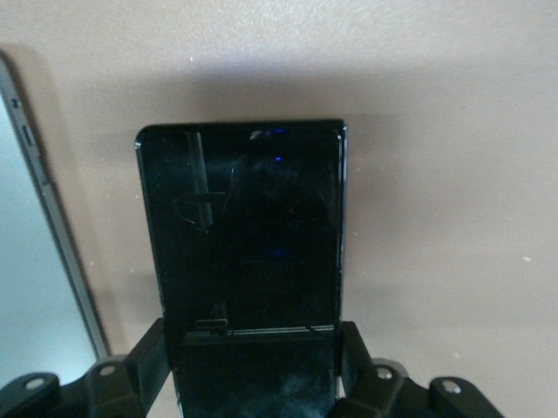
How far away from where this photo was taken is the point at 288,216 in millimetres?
113

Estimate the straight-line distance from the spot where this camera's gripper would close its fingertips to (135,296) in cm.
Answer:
6.6

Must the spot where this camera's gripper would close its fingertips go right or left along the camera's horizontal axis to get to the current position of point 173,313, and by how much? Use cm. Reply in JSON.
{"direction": "left", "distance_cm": 2.9}

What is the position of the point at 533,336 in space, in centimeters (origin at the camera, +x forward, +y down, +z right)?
(16.5, 6.2, 12.5)

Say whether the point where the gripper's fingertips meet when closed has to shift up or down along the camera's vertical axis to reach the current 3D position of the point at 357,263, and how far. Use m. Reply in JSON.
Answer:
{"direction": "up", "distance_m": 0.035}

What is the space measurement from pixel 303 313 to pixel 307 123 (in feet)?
0.22

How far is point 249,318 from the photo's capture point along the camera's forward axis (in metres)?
0.12

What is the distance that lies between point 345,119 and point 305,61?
2.6 centimetres

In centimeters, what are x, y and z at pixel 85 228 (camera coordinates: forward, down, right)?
(15.6, 0.9, -9.2)

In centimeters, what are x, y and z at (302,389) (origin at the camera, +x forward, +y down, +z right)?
(13.4, 7.2, 0.9)

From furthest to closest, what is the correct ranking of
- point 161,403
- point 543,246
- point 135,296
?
point 161,403 > point 135,296 > point 543,246

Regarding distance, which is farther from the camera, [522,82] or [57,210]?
[57,210]

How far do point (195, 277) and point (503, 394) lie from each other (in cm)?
18.1

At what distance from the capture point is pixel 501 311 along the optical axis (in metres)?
0.16

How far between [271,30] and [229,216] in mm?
67

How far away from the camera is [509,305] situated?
0.520ft

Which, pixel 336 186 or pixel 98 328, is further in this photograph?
pixel 98 328

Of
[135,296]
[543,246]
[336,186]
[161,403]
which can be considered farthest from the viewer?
[161,403]

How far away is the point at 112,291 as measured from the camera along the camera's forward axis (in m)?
0.17

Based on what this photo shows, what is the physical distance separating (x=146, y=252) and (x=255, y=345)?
0.07 m

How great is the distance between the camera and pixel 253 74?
0.409 feet

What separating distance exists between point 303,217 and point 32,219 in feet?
0.41

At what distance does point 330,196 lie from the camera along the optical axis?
0.11 meters

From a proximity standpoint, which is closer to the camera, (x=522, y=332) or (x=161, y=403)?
(x=522, y=332)

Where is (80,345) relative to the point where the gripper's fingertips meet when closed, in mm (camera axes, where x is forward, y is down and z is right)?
(15, 13, -97)

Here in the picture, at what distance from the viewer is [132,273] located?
165 millimetres

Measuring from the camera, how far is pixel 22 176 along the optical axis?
0.14 meters
